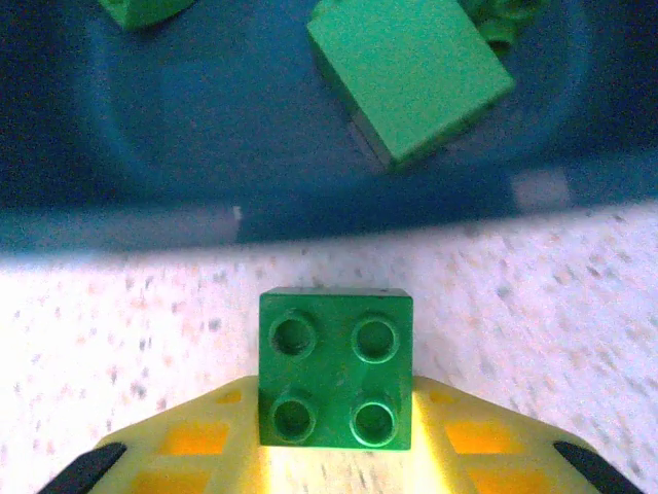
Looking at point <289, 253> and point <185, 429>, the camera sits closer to point <185, 429>.
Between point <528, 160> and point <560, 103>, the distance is 1.7 centimetres.
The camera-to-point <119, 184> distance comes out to 10.5 centimetres.
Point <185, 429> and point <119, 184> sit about 6.7 centimetres from each other.
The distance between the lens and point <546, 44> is 10.2 centimetres.
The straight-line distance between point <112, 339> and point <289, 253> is 5.5 centimetres.
